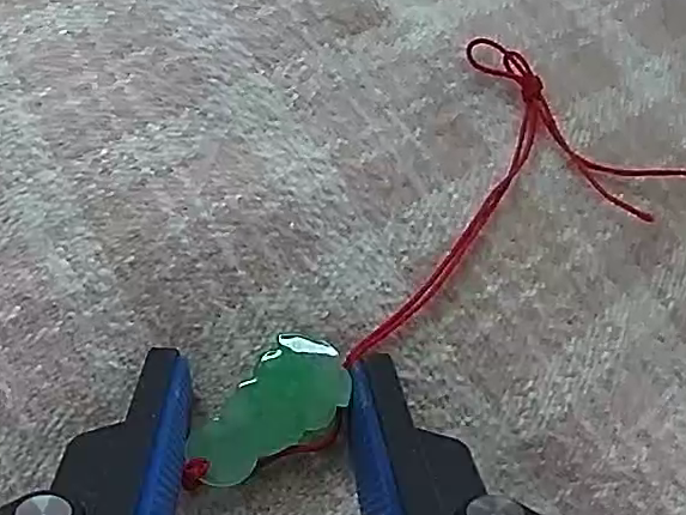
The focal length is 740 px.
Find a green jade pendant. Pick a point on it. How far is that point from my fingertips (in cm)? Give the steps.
Where the fingertips would meet: at (261, 379), depth: about 13.1 cm
Green jade pendant: at (296, 391), depth: about 11.8 cm
Ahead = object depth - fingertip depth = 11.8 - 13.1 = -1.3 cm
Right of the fingertips: about 0.6 cm
Down from the fingertips: about -0.1 cm
Distance = sqrt(ahead^2 + right^2 + down^2) = sqrt((-1.3)^2 + 0.6^2 + (-0.1)^2) = 1.4 cm
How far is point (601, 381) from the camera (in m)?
0.131
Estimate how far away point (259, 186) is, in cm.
14.1
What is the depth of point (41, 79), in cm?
14.6
